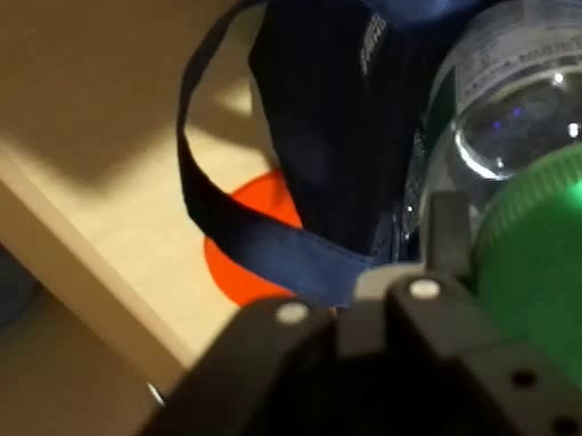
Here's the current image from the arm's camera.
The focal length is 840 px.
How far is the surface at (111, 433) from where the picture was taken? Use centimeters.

It's about 86.6 cm away.

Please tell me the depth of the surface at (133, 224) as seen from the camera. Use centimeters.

Maybe 64.1 cm.

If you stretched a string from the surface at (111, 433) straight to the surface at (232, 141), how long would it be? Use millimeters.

About 393 mm, straight-line.

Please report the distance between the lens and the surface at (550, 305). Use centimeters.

Approximately 14.3 cm.

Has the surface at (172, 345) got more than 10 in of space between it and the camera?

yes

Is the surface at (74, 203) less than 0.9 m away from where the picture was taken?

yes

